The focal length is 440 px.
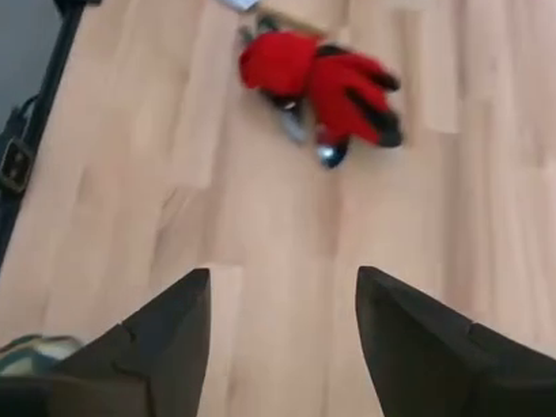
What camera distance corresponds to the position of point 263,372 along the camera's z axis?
411 mm

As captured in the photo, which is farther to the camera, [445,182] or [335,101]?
[445,182]

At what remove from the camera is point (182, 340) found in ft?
0.232

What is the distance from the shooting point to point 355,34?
561 mm

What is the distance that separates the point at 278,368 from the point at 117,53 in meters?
0.406

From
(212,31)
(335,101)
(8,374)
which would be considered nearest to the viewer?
(8,374)

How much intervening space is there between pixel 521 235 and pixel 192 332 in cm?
49.0

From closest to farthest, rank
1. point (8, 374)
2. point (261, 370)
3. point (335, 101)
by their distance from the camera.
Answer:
point (8, 374) < point (261, 370) < point (335, 101)

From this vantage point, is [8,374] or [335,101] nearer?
[8,374]

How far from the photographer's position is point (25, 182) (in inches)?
17.54

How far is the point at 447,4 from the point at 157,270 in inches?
19.69

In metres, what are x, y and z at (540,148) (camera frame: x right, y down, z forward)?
(0.299, -0.068, 0.525)

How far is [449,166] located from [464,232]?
7.8 cm

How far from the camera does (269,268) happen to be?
44.6 cm

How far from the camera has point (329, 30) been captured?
1.837ft

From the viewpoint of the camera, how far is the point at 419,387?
78mm

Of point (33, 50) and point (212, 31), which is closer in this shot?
point (212, 31)

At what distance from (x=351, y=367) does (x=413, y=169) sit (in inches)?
8.87

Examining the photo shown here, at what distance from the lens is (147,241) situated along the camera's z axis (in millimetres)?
444

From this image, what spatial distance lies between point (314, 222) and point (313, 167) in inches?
2.48

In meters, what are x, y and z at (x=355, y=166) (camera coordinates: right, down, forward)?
(0.084, -0.046, 0.495)

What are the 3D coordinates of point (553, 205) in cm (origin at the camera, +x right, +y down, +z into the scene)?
(30.0, -0.3, 50.0)

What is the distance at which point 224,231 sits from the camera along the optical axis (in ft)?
1.495
